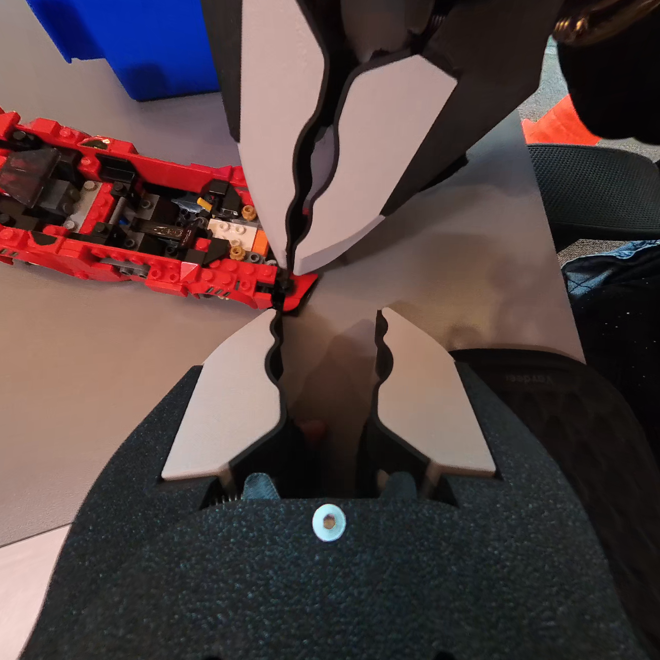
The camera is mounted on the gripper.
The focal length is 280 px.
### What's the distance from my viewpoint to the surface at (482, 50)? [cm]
6.9

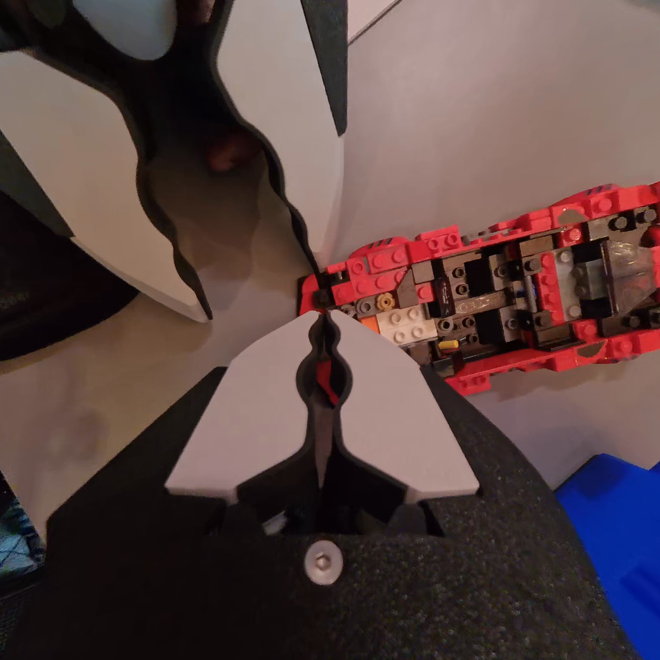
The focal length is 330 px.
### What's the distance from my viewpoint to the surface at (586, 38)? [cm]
14.8

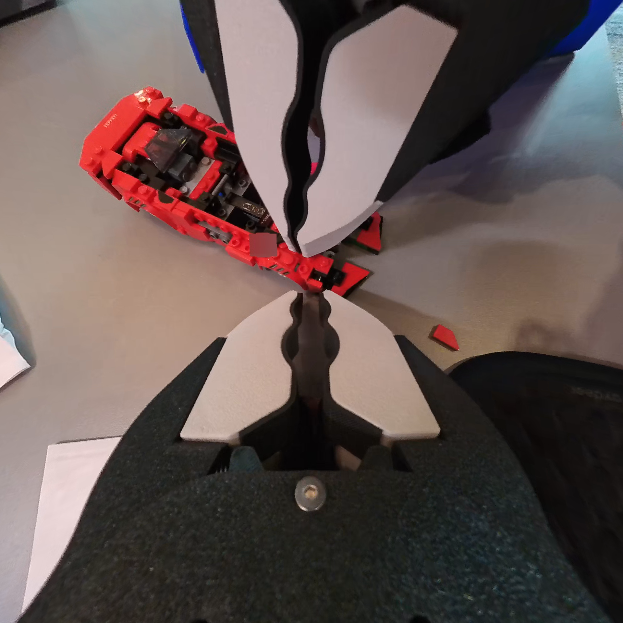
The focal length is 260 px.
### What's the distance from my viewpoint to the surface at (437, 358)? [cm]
14.0

